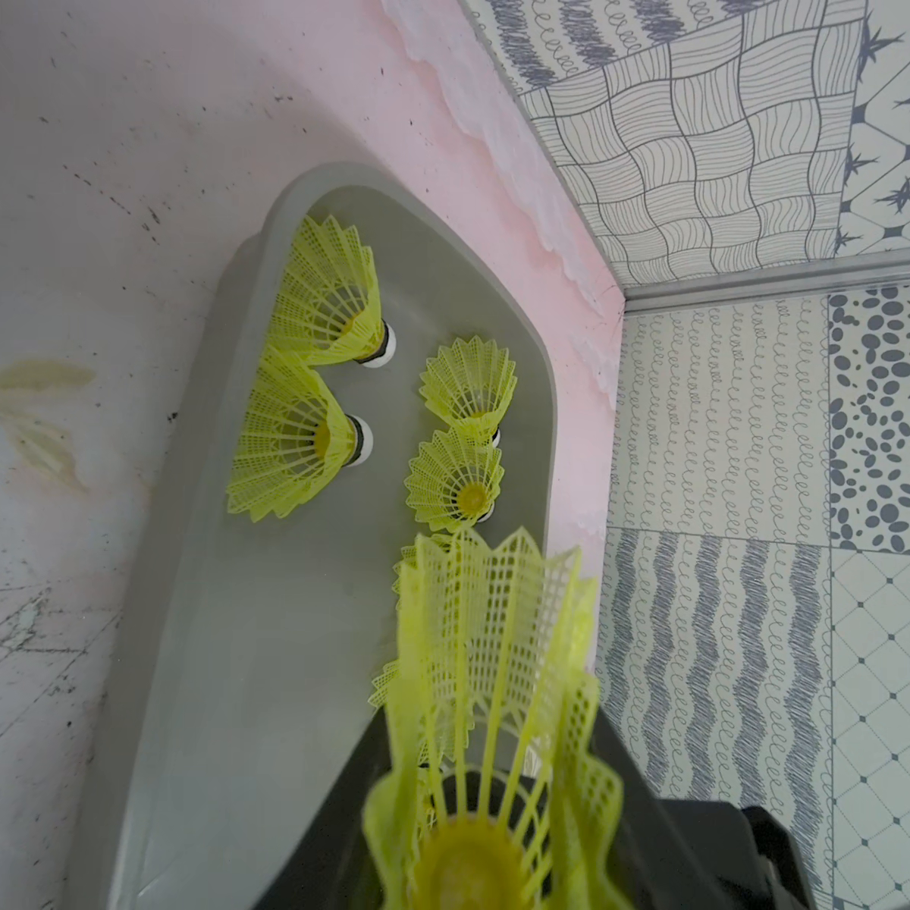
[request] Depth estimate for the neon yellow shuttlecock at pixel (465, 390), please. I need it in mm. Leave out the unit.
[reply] 345
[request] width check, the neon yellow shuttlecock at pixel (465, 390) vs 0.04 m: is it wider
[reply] Yes.
